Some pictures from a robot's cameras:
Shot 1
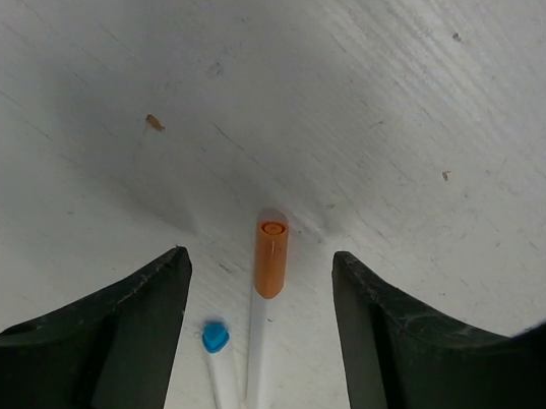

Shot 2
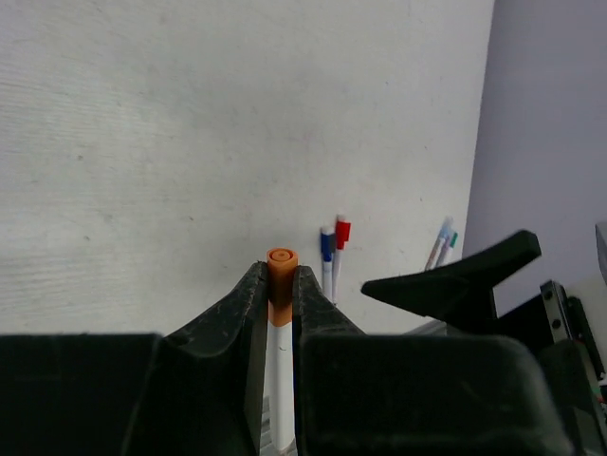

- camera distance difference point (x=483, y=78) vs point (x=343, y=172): 23.6 cm.
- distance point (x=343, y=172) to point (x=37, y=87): 30.5 cm.
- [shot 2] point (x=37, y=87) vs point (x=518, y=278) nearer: Point (x=37, y=87).
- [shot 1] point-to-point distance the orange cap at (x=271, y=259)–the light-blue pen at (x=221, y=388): 8.5 cm.
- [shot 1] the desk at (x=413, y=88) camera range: 13.0 cm.
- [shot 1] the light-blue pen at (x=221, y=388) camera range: 19.8 cm.
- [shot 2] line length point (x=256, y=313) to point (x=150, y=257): 22.2 cm.
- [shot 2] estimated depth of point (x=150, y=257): 29.3 cm.
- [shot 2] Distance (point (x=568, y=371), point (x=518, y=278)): 59.8 cm.
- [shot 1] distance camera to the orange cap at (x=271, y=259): 15.7 cm.
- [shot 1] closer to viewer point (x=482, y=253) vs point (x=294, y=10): Point (x=294, y=10).
